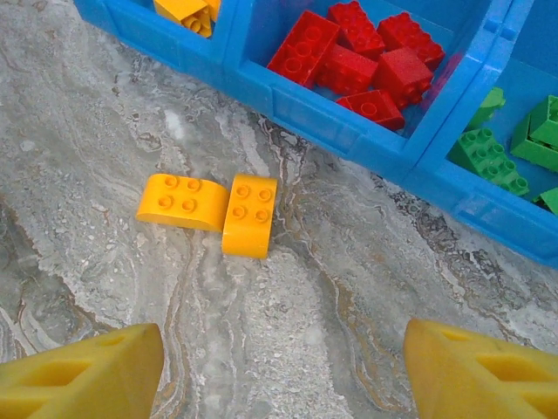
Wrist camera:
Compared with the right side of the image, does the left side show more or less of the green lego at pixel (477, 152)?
Less
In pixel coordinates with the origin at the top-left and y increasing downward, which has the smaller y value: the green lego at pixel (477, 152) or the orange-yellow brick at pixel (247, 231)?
The green lego
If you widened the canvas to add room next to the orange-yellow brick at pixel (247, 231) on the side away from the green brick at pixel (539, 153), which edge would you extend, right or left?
Left
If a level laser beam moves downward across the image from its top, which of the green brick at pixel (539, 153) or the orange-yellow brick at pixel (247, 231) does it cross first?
The green brick
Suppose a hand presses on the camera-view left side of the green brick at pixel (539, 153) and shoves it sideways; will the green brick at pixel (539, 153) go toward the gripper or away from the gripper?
Away from the gripper
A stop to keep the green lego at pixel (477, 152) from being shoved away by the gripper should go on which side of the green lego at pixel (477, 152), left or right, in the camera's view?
Right
